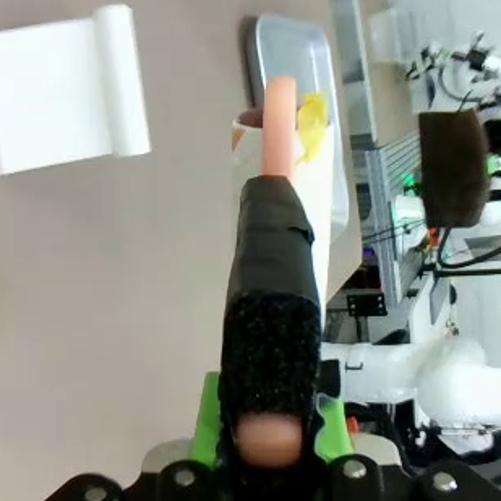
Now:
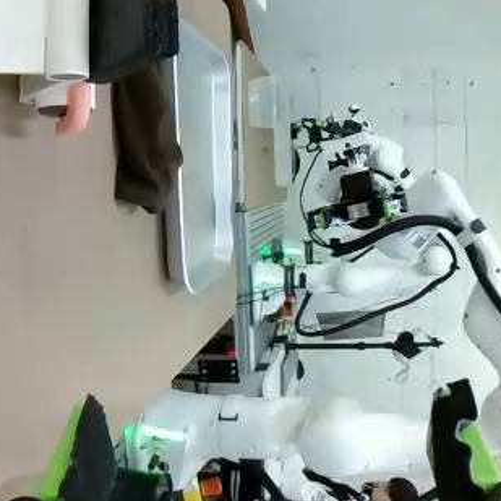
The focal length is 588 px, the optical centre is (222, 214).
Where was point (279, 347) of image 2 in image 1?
[428, 276]
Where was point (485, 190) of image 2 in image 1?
out of view
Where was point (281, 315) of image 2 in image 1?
[426, 245]
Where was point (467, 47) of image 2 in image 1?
out of view
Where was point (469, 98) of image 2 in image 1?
out of view
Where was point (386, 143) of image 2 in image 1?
out of view
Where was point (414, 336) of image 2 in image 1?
out of view
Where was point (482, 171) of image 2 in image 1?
out of view
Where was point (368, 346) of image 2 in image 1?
out of view
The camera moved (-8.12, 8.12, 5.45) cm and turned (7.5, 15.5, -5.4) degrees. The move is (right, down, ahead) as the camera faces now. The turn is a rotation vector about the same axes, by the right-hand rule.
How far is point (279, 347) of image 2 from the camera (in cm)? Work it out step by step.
In image 1: (428, 276)
Lens distortion: too large to triangulate
Estimated depth ≈ 247.1 cm
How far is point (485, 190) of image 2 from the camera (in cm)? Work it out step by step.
In image 1: out of view, so can't triangulate
Estimated depth ≈ 345.8 cm
